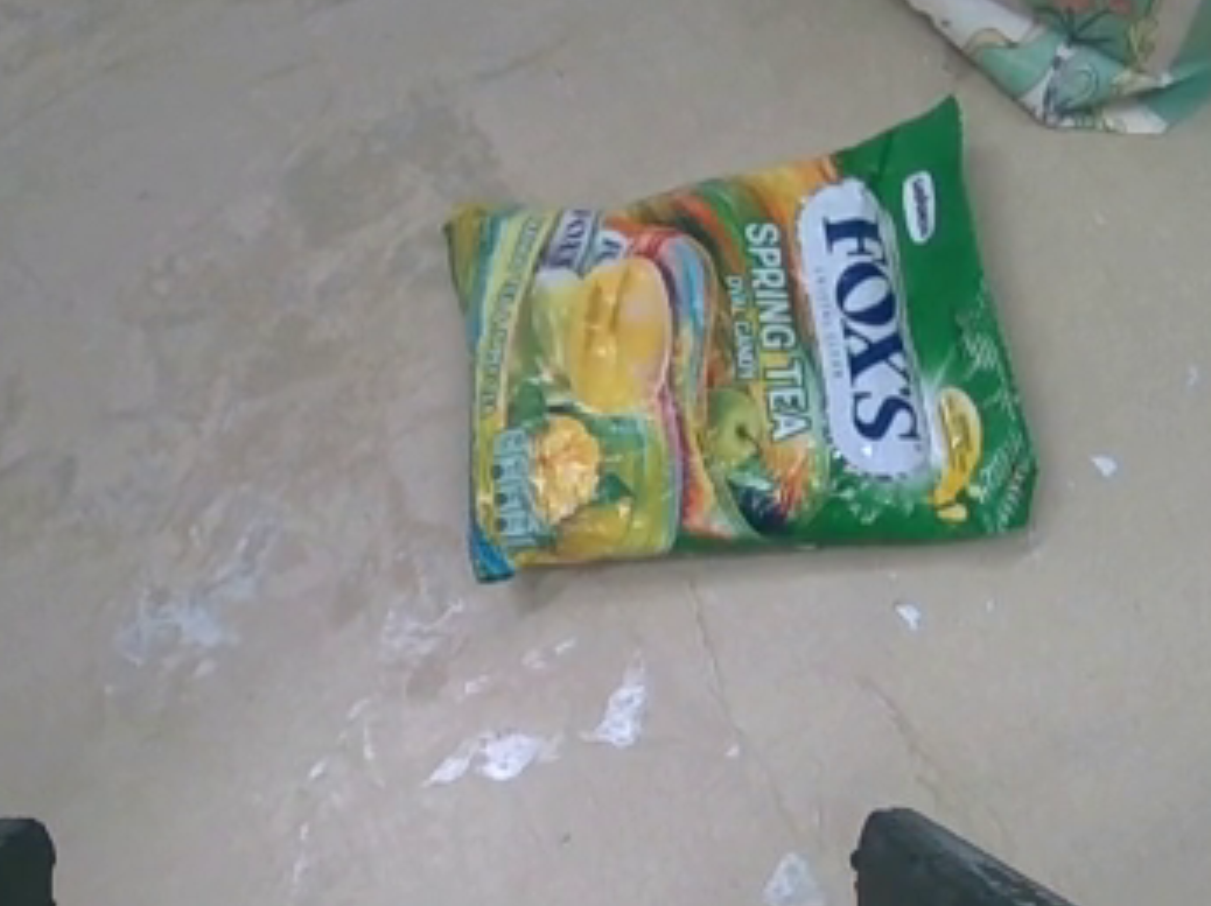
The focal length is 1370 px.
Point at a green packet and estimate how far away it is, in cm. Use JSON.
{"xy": [754, 358], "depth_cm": 39.4}
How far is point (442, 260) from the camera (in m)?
0.465
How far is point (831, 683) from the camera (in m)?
0.393
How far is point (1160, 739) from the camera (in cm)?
36.9
